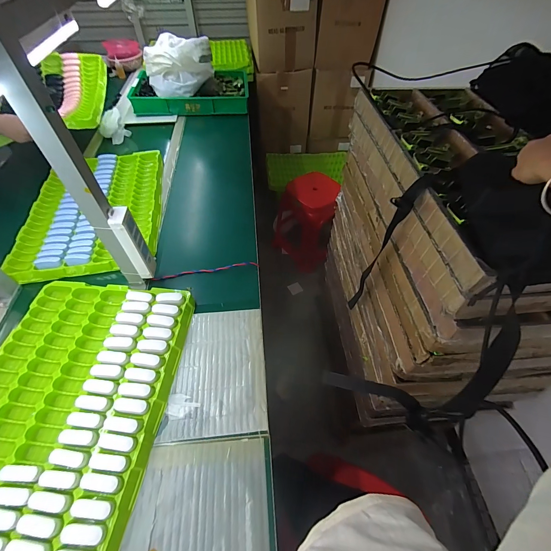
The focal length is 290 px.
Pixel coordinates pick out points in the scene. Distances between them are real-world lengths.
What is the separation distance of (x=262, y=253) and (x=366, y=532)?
5.532 ft

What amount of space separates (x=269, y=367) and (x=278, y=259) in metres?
0.794

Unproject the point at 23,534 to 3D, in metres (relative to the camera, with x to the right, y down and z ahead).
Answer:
(-0.404, 0.415, 0.464)

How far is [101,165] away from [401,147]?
105.1cm

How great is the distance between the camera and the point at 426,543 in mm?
326

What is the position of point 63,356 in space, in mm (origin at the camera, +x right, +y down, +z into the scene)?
(-472, 181, 643)

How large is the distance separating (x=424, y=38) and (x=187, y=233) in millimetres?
1520

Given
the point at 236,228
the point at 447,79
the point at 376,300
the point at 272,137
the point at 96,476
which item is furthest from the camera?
the point at 272,137

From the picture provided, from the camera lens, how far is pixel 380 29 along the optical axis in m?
1.633

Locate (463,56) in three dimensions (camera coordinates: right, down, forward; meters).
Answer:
(0.797, -0.927, 1.223)

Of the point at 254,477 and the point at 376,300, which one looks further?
the point at 376,300

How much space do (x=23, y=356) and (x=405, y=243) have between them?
0.870m

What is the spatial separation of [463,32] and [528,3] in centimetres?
26.8

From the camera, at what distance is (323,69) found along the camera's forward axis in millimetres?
1722

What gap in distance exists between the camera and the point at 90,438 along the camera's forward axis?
539 millimetres

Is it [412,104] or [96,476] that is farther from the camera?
[412,104]

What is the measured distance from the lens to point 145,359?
2.050 ft

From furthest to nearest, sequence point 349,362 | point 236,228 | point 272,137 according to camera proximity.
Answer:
point 272,137, point 236,228, point 349,362

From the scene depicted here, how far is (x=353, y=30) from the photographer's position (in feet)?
5.176

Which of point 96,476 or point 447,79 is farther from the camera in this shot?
point 447,79

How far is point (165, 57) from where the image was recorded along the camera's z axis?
4.078 feet

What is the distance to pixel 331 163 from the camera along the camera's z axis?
2.036 metres

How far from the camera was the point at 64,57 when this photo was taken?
49.30 inches
